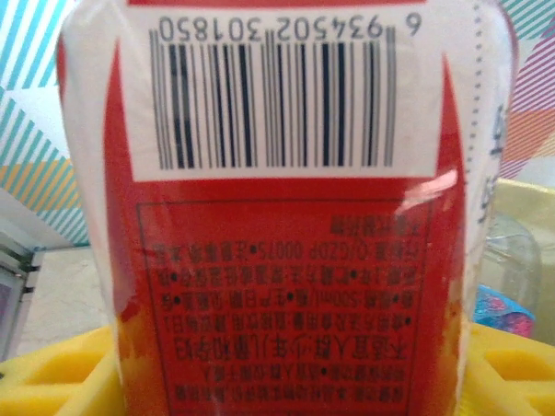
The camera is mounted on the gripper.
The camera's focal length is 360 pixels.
- In pixel coordinates where y counts downward from the top row, which of the red-labelled bottle located at x=276, y=251 or the barcode has the larger y value?
- the red-labelled bottle
- If a loop walks image rows from top to bottom, which of the red-labelled bottle located at x=276, y=251 or the barcode does it hit first?
- the barcode
